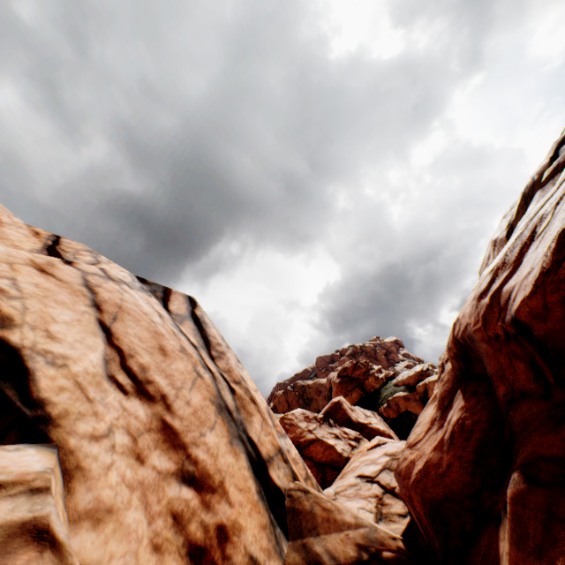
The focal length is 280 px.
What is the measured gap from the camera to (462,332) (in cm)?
789

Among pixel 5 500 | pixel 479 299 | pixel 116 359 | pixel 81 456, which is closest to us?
pixel 5 500

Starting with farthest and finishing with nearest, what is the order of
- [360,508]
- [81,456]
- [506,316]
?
[360,508], [506,316], [81,456]

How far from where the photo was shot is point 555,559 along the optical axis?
152 inches

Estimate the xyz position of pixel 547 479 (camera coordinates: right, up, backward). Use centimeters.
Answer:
(420, -313, -448)

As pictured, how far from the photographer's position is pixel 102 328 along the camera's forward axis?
22.3 ft

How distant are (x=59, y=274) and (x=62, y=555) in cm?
625

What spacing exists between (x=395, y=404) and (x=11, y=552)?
51.8 meters

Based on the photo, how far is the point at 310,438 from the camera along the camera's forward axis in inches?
880

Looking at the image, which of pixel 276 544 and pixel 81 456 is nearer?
pixel 81 456

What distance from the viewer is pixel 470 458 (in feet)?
23.3

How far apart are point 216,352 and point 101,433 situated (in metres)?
6.73

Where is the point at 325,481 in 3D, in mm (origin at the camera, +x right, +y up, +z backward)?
(3015, -14017, -19891)

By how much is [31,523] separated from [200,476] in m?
5.00

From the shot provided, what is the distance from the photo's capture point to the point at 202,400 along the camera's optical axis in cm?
867

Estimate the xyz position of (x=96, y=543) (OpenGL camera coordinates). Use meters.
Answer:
(-2.64, -3.71, -4.02)

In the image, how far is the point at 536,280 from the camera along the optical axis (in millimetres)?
4828

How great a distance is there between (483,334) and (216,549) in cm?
769

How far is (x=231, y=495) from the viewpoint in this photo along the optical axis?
7.34 metres

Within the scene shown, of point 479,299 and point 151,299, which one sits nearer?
point 479,299

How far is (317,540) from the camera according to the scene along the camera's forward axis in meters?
8.09

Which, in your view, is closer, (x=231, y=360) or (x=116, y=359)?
(x=116, y=359)

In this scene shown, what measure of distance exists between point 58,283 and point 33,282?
0.68 meters
